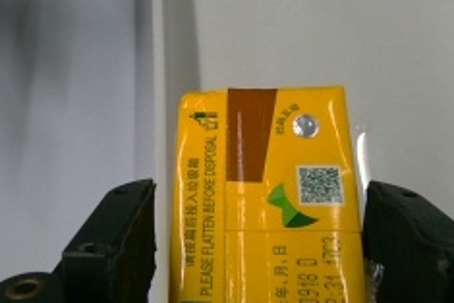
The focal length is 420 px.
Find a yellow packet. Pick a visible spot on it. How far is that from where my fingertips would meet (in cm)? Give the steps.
Where the fingertips would meet: pixel (250, 211), depth ≈ 11.2 cm
Yellow packet: pixel (267, 290), depth ≈ 8.4 cm
Ahead = object depth - fingertip depth = 8.4 - 11.2 = -2.8 cm
Right of the fingertips ≈ 0.1 cm
Down from the fingertips ≈ 1.4 cm
Total distance = √(ahead² + right² + down²) = √((-2.8)² + 0.1² + 1.4²) = 3.1 cm
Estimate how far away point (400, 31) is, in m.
0.233
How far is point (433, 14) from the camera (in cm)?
23.6
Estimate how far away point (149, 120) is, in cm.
22.1
